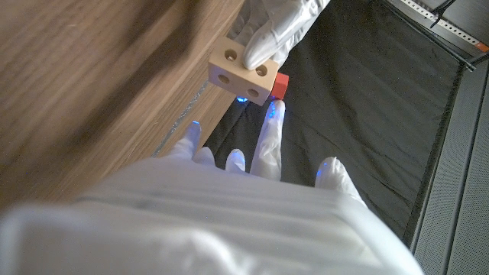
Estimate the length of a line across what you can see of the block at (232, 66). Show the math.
Physical span: about 5.7 cm
Edges: (210, 55), (272, 87)
Span in the image = sqrt((272 - 210)^2 + (87 - 55)^2) = 70 px
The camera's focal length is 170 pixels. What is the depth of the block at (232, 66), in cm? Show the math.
Depth = focal length * physical span / span in the image = 170 * 5.7 / 70 = 13.8 cm
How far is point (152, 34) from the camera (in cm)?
19.4
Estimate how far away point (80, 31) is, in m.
0.135
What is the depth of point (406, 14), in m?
0.845
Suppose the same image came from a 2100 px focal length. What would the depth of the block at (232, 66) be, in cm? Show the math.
Depth = focal length * physical span / span in the image = 2100 * 5.7 / 70 = 171.0 cm
